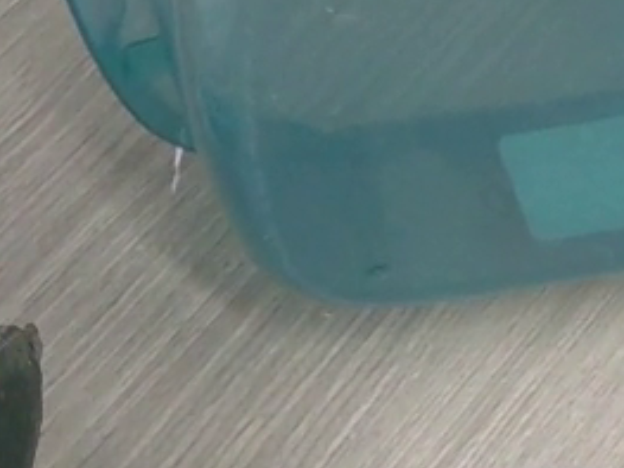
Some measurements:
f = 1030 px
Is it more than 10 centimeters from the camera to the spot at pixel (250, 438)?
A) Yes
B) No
A
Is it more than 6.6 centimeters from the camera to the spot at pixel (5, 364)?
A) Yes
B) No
A
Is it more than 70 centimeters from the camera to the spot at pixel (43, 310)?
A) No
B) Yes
A
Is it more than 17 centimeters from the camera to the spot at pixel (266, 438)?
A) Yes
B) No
A
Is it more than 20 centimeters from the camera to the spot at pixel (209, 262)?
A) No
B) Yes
B
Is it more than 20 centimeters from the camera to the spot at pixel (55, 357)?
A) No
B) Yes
B
